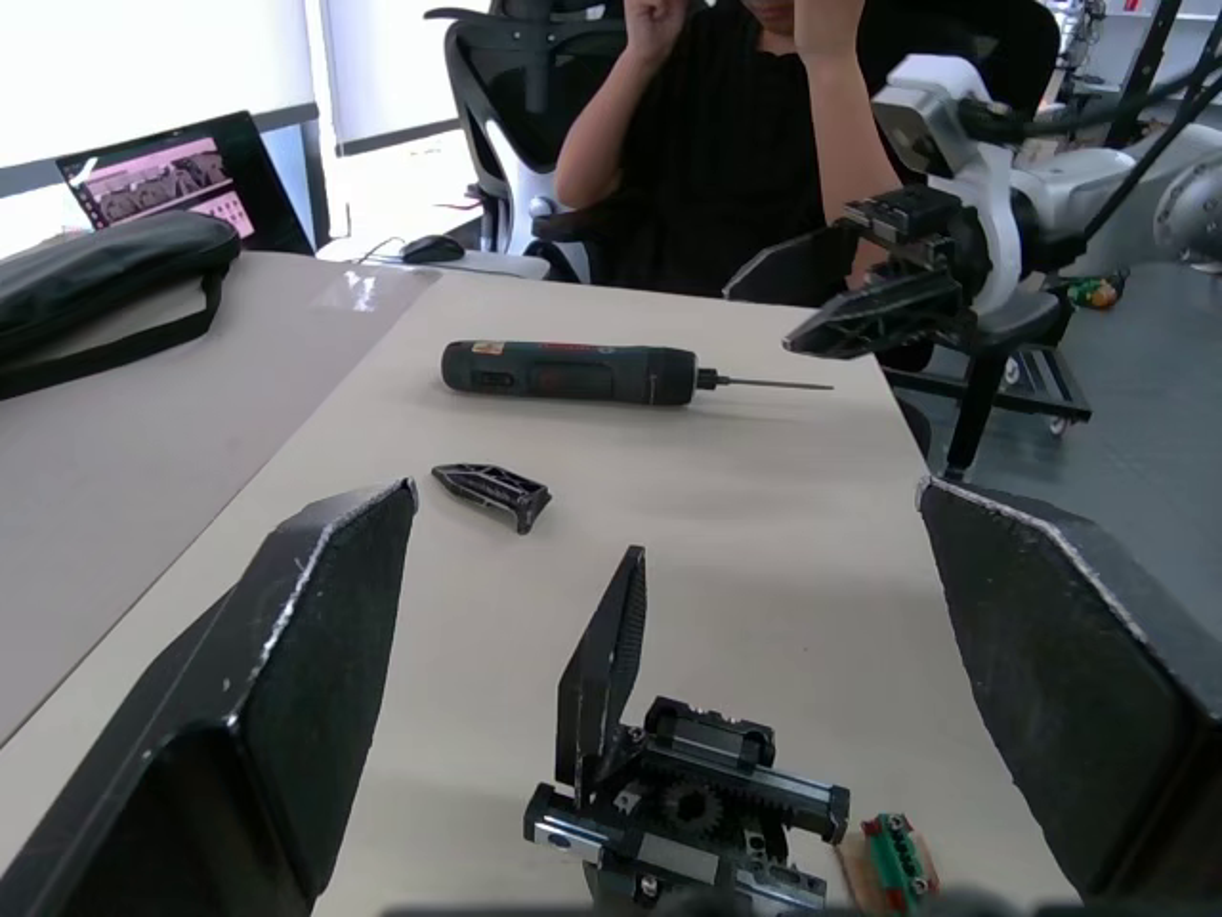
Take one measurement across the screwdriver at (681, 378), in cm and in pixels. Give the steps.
Actual size ≈ 27.8 cm
Edge pixels: (441, 362), (830, 388)
Apparent size = √((830 - 441)² + (388 - 362)²) = 390 px
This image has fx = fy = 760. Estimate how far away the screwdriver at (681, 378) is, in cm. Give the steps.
Distance from the camera = focal length × actual size / apparent size = 760 × 27.8 / 390 = 54.2 cm
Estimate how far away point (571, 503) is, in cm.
41.5
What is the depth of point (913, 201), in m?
0.351
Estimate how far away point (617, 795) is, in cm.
20.3
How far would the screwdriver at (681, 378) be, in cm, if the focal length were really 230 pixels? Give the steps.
Distance from the camera = focal length × actual size / apparent size = 230 × 27.8 / 390 = 16.4 cm
